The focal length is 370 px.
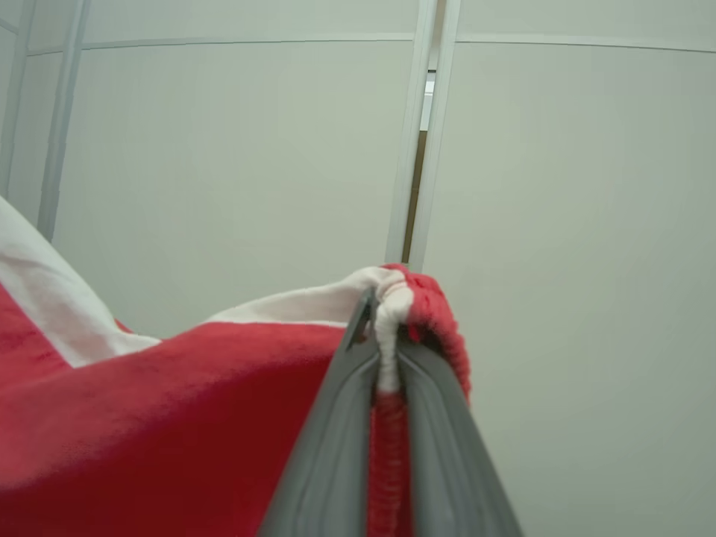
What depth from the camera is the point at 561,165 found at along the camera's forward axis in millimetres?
701

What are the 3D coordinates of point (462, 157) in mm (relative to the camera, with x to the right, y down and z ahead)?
(218, -230, 753)

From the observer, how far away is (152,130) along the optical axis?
91.5 centimetres

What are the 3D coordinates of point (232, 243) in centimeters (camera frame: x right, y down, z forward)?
(-29.0, -5.8, 87.0)

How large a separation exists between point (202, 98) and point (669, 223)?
1.02 metres

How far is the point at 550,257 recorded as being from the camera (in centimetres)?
70.4

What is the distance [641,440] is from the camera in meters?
0.65

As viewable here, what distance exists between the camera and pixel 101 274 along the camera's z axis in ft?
3.21

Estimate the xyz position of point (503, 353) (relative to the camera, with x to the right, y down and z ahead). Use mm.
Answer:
(293, 170, 723)

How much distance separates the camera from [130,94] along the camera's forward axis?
93.0 cm

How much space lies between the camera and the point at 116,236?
959mm

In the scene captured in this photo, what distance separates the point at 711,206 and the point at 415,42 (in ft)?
2.12

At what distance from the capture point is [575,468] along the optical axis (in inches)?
26.78

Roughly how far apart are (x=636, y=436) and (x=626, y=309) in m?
0.24

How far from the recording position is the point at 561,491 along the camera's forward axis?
68.5 cm

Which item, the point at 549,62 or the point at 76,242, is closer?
the point at 549,62

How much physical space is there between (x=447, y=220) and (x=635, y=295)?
1.247ft

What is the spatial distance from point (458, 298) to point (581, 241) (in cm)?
26.1

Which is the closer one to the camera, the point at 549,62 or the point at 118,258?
the point at 549,62

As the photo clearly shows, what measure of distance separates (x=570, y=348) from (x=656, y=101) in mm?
503

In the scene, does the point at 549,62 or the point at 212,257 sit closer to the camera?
the point at 549,62
